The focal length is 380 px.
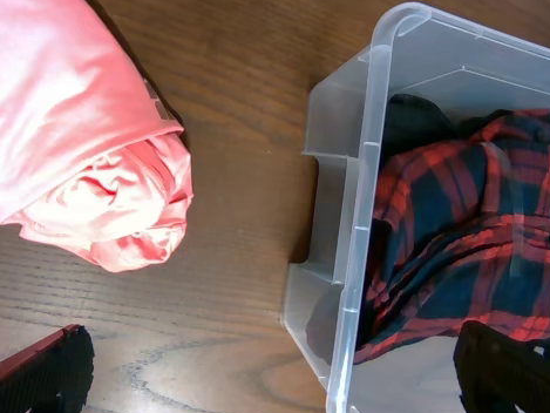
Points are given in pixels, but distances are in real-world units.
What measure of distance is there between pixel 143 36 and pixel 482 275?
13.04 inches

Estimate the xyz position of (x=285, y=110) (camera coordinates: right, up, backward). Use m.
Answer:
(0.009, 0.087, -0.350)

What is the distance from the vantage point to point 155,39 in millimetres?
306

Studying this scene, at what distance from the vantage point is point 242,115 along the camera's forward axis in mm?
336

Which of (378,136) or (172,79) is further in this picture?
(172,79)

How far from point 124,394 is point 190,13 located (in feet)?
1.070

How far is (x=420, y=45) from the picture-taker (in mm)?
265

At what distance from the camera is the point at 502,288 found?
12.35 inches

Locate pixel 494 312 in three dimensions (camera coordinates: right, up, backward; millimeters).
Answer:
(181, -88, -317)

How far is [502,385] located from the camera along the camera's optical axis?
0.076 m

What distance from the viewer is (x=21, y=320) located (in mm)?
287

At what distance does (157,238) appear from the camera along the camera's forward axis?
0.956 ft

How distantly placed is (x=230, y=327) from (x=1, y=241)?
0.198m

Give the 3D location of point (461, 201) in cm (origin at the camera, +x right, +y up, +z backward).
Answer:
(14.6, 0.4, -30.2)

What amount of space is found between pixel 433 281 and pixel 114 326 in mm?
259

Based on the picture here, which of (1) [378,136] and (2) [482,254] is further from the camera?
(2) [482,254]

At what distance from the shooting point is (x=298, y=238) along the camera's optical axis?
365mm

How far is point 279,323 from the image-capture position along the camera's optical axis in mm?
365

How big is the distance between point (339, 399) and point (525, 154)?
0.242m

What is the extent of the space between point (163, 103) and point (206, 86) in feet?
0.131

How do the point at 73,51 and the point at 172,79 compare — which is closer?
the point at 73,51
